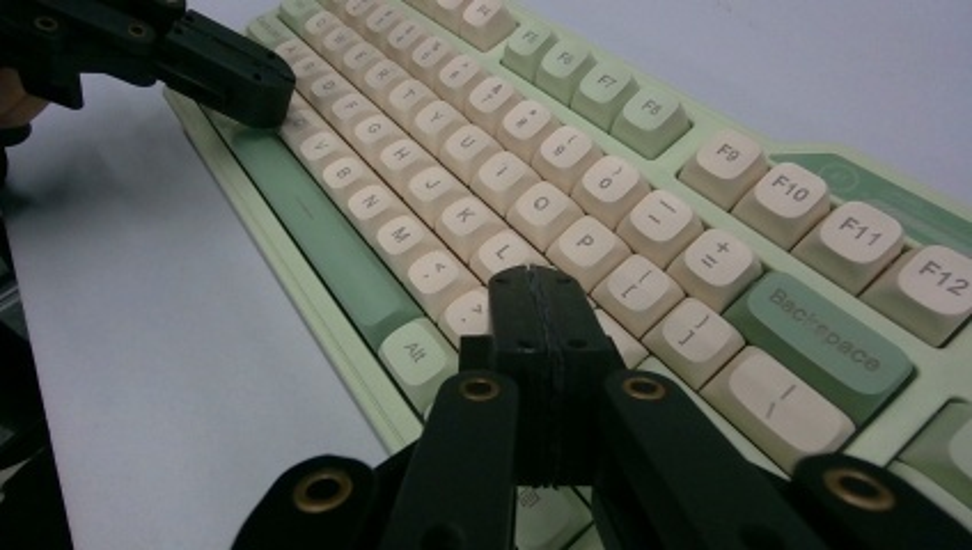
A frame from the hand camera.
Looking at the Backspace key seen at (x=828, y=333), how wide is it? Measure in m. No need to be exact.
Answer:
approximately 0.02 meters
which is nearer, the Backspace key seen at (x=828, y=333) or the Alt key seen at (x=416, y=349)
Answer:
the Backspace key
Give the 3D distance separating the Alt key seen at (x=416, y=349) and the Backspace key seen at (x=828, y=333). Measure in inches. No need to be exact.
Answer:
approximately 4 inches
